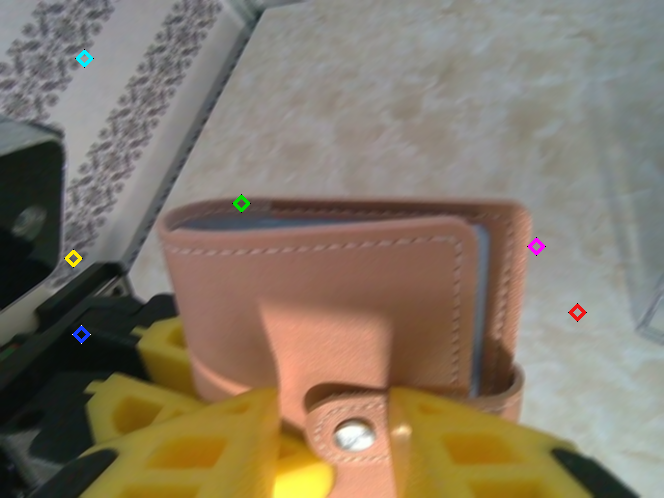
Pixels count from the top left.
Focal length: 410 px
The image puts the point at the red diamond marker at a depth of 0.305 m.
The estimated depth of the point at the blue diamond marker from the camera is 0.122 m.
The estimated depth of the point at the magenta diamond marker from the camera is 0.337 m.
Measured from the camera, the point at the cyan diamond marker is 0.562 m away.
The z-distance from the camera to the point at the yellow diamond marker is 0.605 m.
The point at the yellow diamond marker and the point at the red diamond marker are 0.647 m apart.
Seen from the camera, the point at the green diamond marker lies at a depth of 0.097 m.
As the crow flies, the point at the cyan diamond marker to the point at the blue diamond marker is 0.594 m.
